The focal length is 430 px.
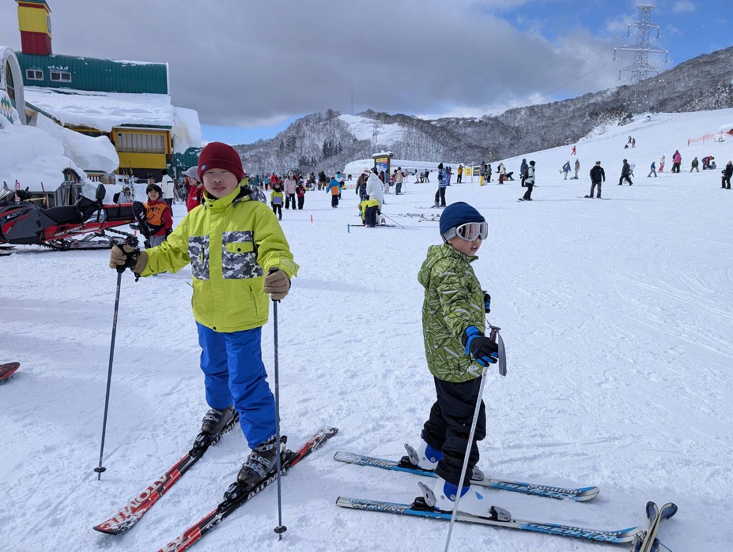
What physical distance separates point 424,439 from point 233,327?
131 cm

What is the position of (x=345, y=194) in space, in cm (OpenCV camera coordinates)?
(-161, -611, 3266)

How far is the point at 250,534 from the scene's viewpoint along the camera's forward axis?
2117 millimetres

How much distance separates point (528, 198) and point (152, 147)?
84.8 feet

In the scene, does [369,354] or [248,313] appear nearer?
[248,313]

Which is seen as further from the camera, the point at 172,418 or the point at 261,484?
the point at 172,418

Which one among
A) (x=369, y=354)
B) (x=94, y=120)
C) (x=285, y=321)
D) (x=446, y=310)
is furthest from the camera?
(x=94, y=120)

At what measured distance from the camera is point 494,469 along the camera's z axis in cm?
264

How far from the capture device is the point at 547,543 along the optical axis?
2105 millimetres

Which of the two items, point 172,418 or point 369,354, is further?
point 369,354

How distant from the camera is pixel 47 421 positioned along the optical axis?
3.06 metres

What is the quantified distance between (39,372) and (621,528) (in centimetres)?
450

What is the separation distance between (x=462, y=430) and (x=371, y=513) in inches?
25.6

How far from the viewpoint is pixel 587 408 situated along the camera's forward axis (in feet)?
10.8

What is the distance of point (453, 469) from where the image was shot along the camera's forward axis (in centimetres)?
225

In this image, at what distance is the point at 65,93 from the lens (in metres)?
31.8

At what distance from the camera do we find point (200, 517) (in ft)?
7.27

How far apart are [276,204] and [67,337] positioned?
38.7 ft

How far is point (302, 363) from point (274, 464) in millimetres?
1540

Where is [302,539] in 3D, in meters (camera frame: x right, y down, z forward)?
(-0.31, 1.27, 2.10)

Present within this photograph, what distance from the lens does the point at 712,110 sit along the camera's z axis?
49125 millimetres

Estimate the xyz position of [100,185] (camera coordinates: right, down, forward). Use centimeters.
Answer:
(-459, -156, 750)

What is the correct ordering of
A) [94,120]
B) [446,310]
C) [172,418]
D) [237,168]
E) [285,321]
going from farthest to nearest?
[94,120]
[285,321]
[172,418]
[237,168]
[446,310]
